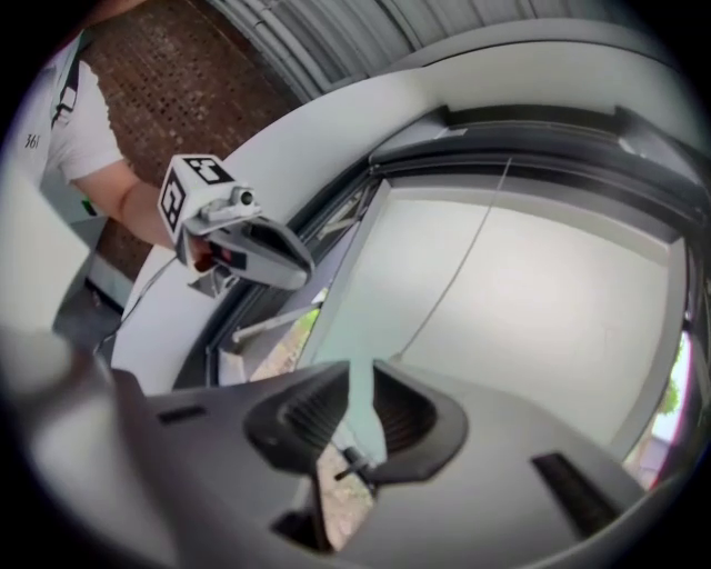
Question: The spot at pixel (504, 315) and the spot at pixel (247, 242): which is further from the camera?
Answer: the spot at pixel (504, 315)

Question: The spot at pixel (393, 135) and the spot at pixel (476, 146): which is further from the camera?
Answer: the spot at pixel (393, 135)

Question: The spot at pixel (246, 240) and the spot at pixel (331, 299): which is further from the camera?
Answer: the spot at pixel (331, 299)

Question: The spot at pixel (243, 318) — depth? Report lengths in millimeters.
Answer: approx. 406 mm

Question: How far is the spot at pixel (504, 315) from the spot at pixel (393, 135)? Report lengths in millimeters.
Answer: approx. 727 mm

